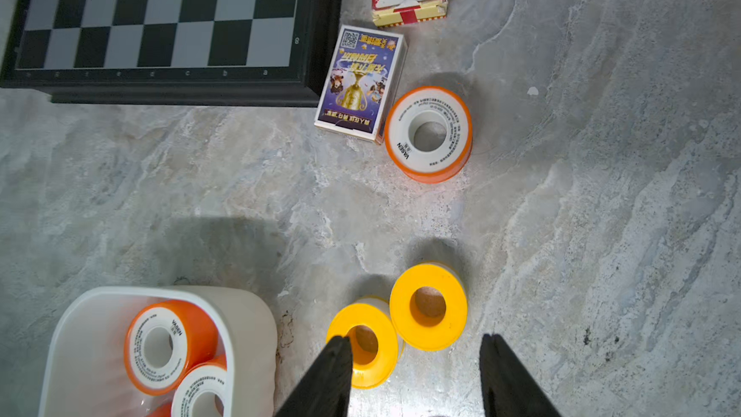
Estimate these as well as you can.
Given the wrist camera frame, should the end effector be moved up or down to point directly at the shallow white plastic tray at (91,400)?
[A] up
[B] down
[B] down
How much do the fingers need to go left or right to get in line with the shallow white plastic tray?
[A] 264 mm right
[B] 264 mm left
[B] 264 mm left
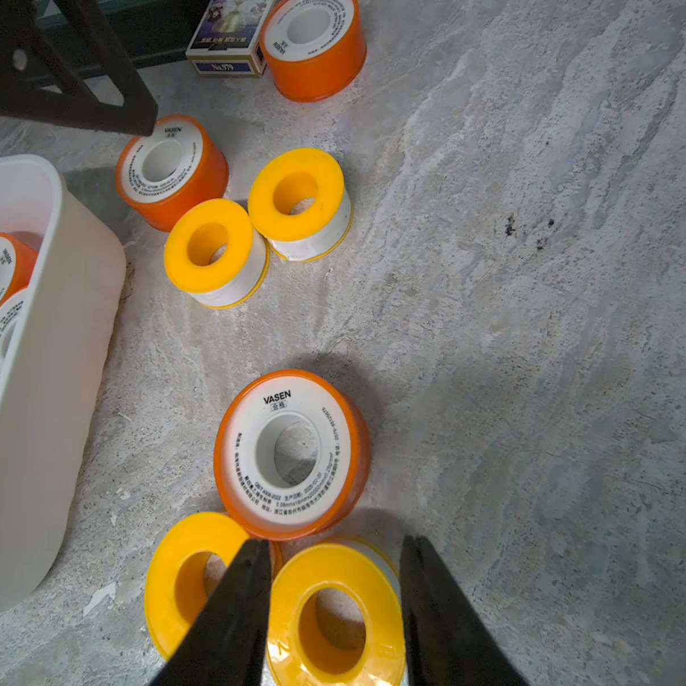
Given the wrist camera frame, should the end effector be moved up or down to point directly at the round orange spool at (172,167)?
[A] up
[B] down
[A] up
How much do the fingers need to go left or right to get in line with the round orange spool at (172,167)?
[A] 109 mm left
[B] 109 mm right
[A] 109 mm left
